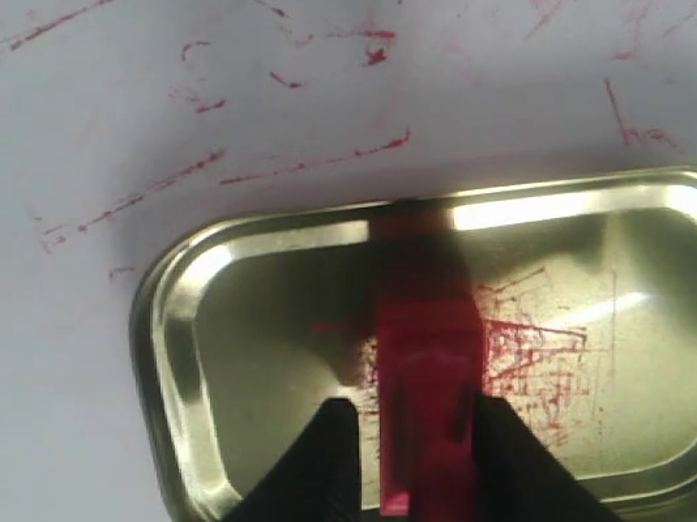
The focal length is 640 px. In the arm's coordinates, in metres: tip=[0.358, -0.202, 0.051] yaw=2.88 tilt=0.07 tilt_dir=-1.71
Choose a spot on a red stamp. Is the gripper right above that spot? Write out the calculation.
Red stamp: pixel (427, 366)
Going straight down, the gripper lands at: (414, 443)
Error right in the image ≈ 0.002 m
Error up in the image ≈ 0.015 m
Image right, in the arm's axes = (cos(yaw), sin(yaw)) = (cos(2.88), sin(2.88)) = (-0.966, 0.259)
Image up, in the arm's axes = (-sin(yaw), cos(yaw)) = (-0.259, -0.966)
Move = error right × image right + error up × image up = 0.002 × (-0.966, 0.259) + 0.015 × (-0.259, -0.966) = (-0.006, -0.014) m
New position = tip + move = (0.358, -0.202) + (-0.006, -0.014) = (0.352, -0.216) m
Length of the move = √((-0.006)² + (-0.014)²) = 0.015 m
Lined up (within 0.02 m)? 0.015 < 0.02, so yes
